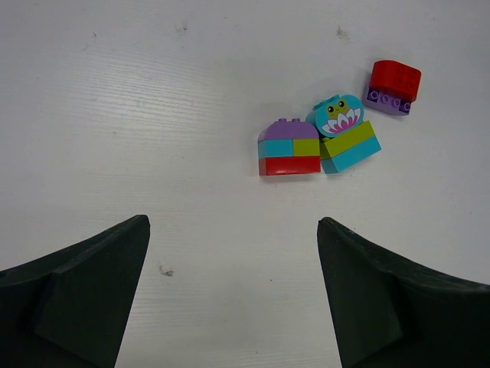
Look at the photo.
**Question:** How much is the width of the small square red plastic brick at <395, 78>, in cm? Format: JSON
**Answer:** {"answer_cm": 3.5}

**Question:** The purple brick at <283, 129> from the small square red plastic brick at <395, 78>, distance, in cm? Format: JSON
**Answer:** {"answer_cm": 14.9}

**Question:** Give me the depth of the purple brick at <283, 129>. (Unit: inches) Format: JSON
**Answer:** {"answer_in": 12.7}

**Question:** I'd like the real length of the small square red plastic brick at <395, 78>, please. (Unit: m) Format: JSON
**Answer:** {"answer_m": 0.057}

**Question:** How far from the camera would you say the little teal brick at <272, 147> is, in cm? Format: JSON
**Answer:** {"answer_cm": 31.9}

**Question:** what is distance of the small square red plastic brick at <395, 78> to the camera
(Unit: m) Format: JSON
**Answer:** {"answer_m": 0.343}

